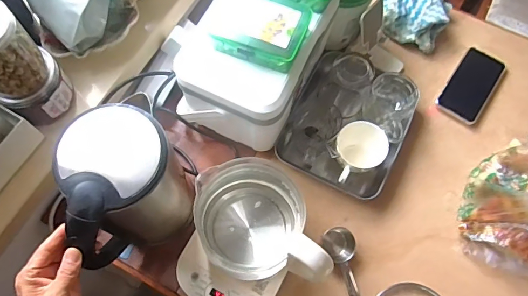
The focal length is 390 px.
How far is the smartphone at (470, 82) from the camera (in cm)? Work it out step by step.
Opposite edges: (491, 56), (452, 117)
Physical span across the line of sight ≈ 14.0 cm
Span in pixels = √((491 − 452)² + (117 − 56)²) = 72 px
Distance = focal length × physical span / span in pixels = 390 × 14.0 / 72 = 75.8 cm
